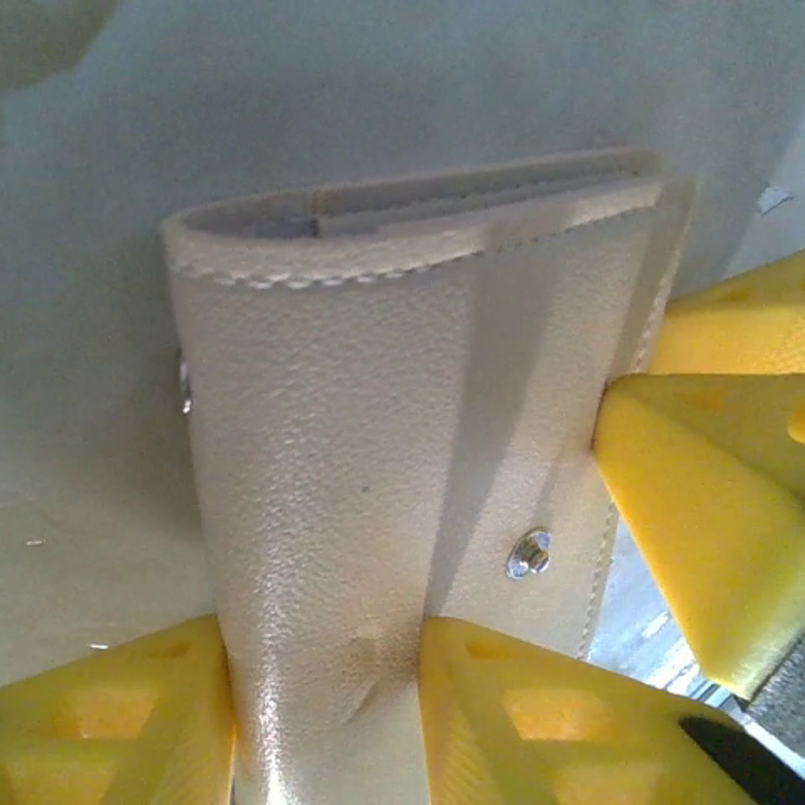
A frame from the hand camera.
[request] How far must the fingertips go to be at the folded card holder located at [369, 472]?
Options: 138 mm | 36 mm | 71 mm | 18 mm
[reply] 36 mm
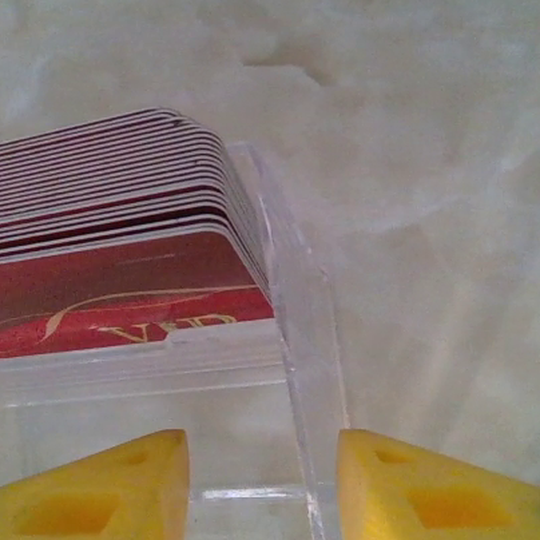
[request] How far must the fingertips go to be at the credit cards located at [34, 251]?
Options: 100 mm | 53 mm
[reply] 53 mm
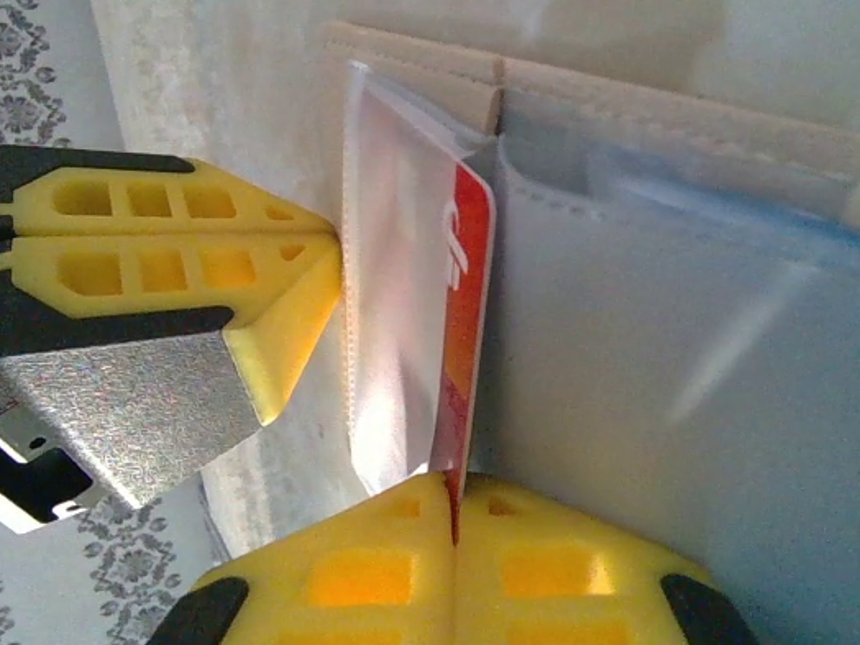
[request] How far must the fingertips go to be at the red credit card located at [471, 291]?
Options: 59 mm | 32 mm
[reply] 32 mm
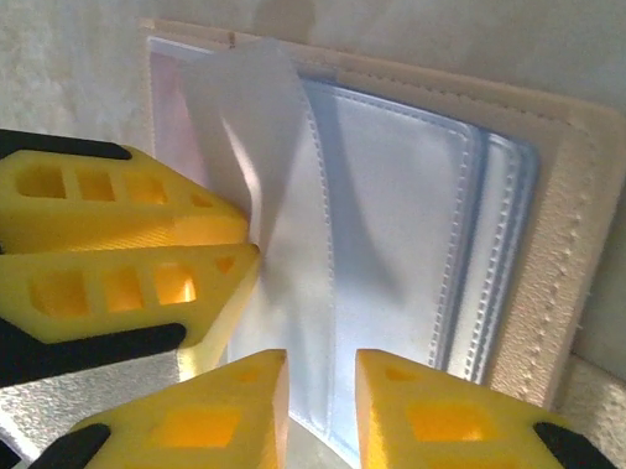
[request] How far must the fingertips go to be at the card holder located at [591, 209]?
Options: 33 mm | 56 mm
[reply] 56 mm
